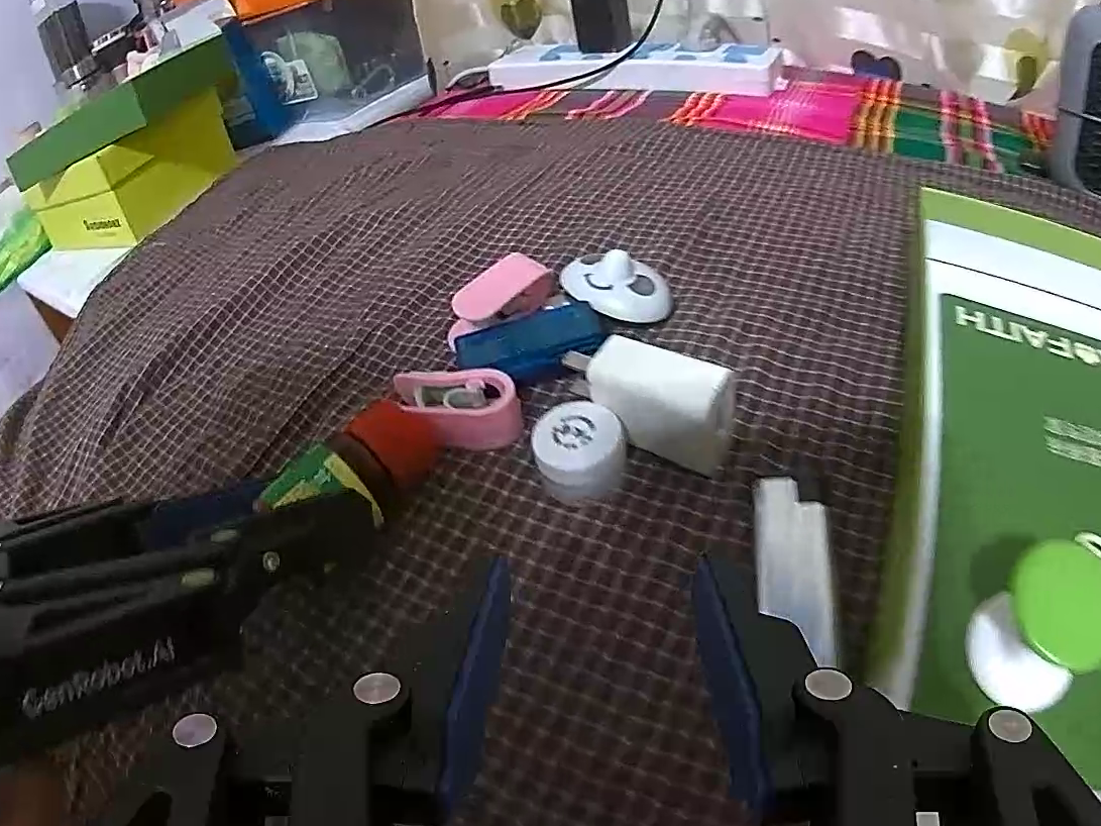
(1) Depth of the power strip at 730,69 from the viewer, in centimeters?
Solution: 41.0 cm
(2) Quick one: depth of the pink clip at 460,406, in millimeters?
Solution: 205 mm
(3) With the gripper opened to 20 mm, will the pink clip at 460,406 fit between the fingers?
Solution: Nope
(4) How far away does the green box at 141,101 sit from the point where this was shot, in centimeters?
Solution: 34.2 cm
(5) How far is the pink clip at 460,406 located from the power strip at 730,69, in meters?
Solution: 0.360 m
